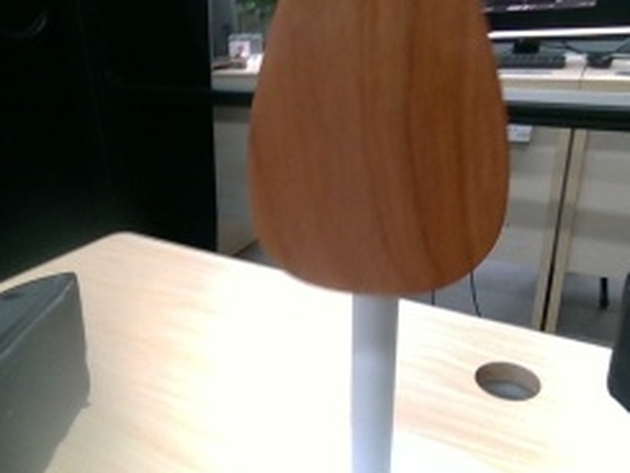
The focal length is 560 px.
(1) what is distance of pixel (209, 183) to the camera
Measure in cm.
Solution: 157 centimetres
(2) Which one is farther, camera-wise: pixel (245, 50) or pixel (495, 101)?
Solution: pixel (245, 50)
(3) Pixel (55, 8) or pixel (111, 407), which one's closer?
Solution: pixel (111, 407)
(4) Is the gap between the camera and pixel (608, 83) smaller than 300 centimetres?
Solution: yes
